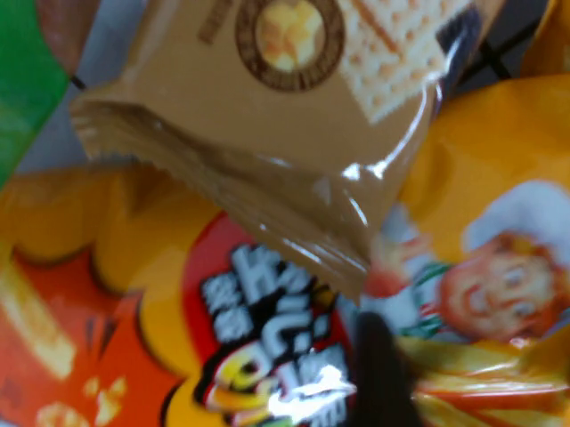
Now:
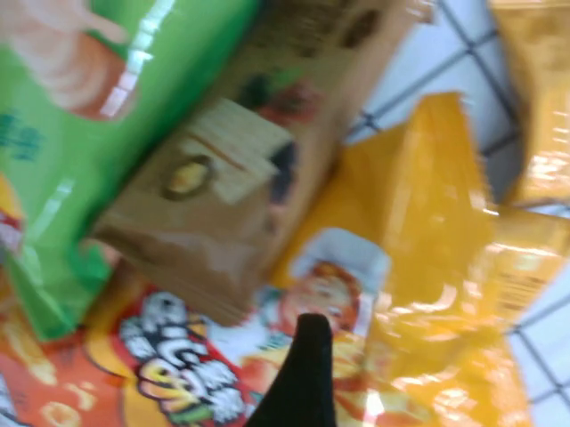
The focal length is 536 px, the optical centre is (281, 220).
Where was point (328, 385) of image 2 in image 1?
on the gripper
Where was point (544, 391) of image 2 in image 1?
out of view
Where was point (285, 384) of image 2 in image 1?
on the gripper
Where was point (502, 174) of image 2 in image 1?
out of view
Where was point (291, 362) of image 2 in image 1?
on the gripper
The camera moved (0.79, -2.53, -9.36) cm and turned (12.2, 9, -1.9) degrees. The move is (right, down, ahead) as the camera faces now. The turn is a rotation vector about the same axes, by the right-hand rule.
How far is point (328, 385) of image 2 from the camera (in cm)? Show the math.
Same point in image 1: it moves with the camera, so can't triangulate
Depth: about 8.3 cm
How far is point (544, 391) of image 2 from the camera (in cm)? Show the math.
Same point in image 1: out of view, so can't triangulate
Depth: about 26.7 cm
